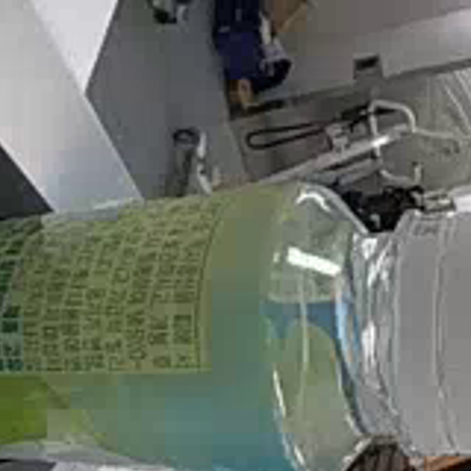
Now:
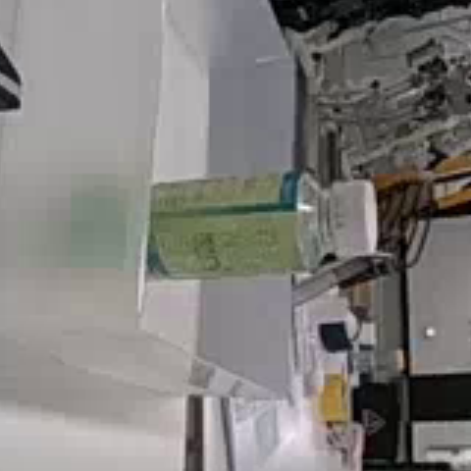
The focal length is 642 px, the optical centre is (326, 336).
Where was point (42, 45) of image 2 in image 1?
out of view
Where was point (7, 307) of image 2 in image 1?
out of view
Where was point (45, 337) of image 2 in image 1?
out of view
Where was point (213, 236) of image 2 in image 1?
out of view
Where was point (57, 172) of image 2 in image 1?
out of view
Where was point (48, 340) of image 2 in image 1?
out of view
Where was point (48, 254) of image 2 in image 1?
out of view
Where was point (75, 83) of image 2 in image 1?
out of view
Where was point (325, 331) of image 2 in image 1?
out of view
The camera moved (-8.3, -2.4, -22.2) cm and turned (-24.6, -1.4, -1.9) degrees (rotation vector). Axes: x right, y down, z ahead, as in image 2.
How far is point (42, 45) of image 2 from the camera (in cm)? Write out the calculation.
Match in image 1: out of view, so can't triangulate
Depth by eye ≈ 34.3 cm
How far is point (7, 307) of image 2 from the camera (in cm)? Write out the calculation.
Match in image 1: out of view, so can't triangulate
Depth by eye ≈ 31.8 cm
